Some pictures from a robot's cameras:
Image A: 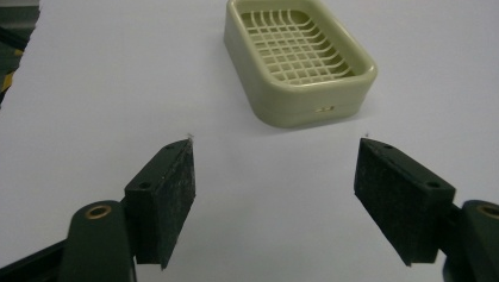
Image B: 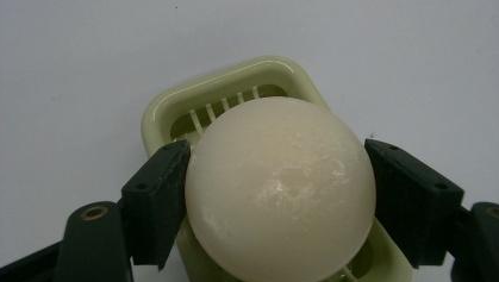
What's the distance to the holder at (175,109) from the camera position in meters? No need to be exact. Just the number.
0.13
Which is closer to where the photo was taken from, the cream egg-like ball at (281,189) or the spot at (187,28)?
cream egg-like ball at (281,189)
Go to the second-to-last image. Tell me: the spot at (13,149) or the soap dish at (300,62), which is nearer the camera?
spot at (13,149)
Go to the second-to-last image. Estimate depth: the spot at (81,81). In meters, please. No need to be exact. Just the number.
0.19
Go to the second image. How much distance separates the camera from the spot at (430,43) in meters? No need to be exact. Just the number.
0.18
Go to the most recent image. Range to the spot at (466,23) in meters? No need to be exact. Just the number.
0.19
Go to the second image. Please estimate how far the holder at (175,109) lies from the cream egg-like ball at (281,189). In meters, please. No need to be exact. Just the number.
0.07
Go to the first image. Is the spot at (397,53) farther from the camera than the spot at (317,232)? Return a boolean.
True
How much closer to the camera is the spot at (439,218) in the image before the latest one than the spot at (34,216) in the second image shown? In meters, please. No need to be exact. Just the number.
0.06
